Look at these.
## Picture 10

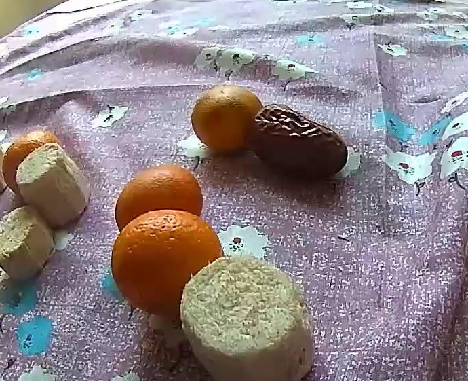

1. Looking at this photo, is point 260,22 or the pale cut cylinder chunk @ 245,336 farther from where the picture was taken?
point 260,22
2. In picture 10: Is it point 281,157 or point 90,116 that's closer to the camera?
point 281,157
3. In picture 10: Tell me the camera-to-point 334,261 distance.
around 142 mm
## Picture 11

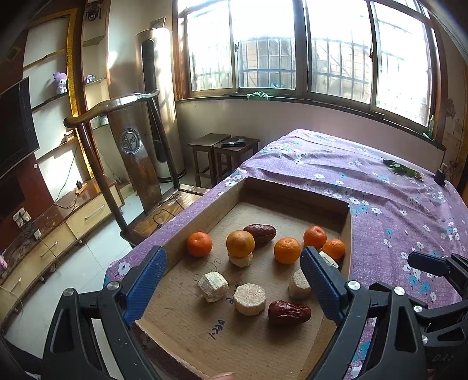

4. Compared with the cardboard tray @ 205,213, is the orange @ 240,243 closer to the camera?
yes
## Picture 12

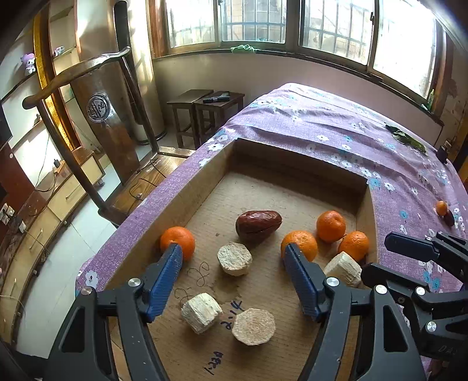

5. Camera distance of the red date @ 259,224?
around 161 mm
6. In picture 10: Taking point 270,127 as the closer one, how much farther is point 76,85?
around 151 mm
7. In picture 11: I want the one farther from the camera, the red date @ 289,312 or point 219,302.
point 219,302
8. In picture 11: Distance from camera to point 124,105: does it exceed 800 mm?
no
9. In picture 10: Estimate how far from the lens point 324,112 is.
around 211 mm
